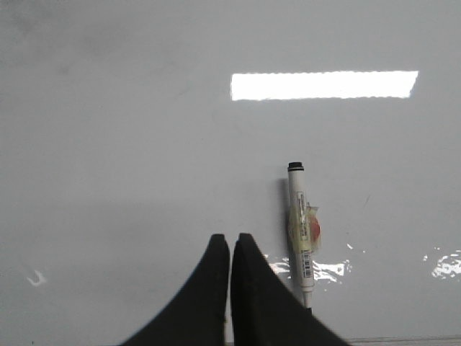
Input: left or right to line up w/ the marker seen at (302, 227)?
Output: right
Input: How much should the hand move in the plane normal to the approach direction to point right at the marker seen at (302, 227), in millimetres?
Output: right: 68, down: 99
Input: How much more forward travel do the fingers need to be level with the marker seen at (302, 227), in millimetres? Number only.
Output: 181
